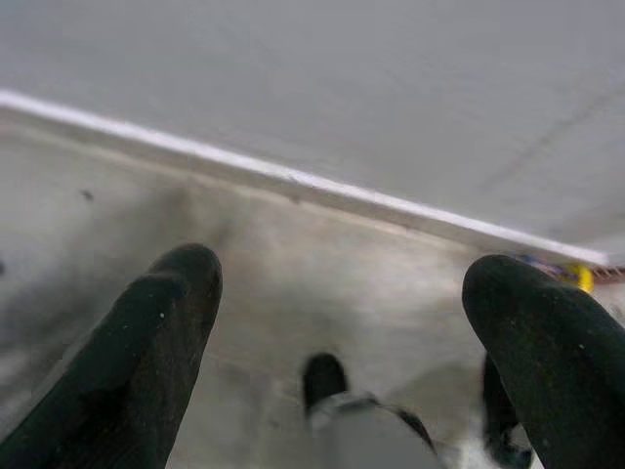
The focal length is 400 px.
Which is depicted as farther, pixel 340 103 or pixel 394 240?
pixel 394 240

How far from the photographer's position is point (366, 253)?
690 mm

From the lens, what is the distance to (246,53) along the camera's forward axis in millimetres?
357

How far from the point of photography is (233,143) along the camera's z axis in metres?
0.567

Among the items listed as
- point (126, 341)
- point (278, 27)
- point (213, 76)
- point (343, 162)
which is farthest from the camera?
point (343, 162)

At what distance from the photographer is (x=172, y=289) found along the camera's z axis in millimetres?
74

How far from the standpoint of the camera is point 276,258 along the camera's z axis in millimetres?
677

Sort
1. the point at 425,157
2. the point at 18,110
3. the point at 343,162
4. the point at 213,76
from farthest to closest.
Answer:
1. the point at 18,110
2. the point at 343,162
3. the point at 425,157
4. the point at 213,76

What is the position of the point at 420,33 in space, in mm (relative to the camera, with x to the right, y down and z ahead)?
(74, -143, 284)

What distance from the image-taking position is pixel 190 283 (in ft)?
0.265

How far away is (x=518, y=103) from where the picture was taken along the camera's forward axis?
32.9 centimetres

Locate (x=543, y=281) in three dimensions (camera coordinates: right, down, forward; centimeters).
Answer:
(4.6, 1.0, 8.1)

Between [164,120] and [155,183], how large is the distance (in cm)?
16.0

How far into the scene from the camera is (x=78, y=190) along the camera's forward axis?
0.674 m

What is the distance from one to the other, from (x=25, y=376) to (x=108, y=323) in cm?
73.2

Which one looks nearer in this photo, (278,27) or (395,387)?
(278,27)

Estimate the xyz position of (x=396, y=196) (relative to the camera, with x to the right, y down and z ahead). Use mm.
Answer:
(122, -56, 607)

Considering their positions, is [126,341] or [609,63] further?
[609,63]

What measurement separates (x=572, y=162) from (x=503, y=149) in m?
0.068

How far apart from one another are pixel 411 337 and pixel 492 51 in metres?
0.499

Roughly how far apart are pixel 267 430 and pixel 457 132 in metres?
0.524

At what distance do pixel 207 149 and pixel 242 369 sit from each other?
1.162 feet

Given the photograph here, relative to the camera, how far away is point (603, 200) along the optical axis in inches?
17.93
